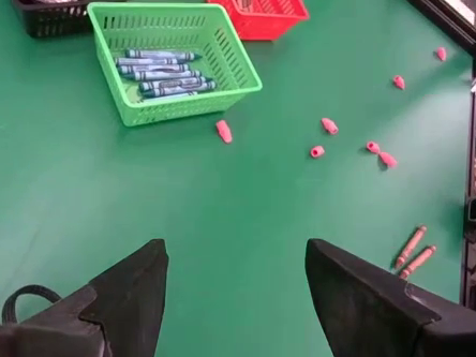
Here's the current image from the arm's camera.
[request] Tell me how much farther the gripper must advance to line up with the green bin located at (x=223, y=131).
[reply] 0.301 metres more.
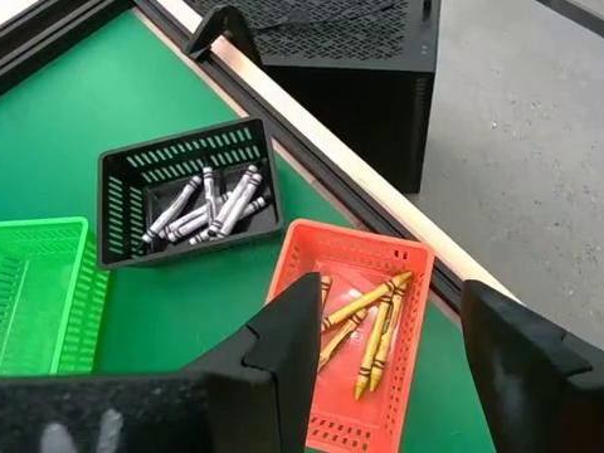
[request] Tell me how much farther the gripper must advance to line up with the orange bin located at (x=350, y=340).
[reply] 0.183 metres more.
